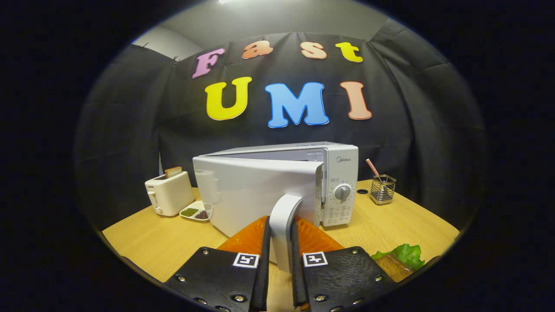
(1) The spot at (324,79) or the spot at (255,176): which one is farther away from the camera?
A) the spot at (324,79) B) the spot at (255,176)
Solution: A)
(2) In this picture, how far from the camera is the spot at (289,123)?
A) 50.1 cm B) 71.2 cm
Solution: B)
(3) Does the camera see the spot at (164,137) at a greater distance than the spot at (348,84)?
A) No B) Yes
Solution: B)
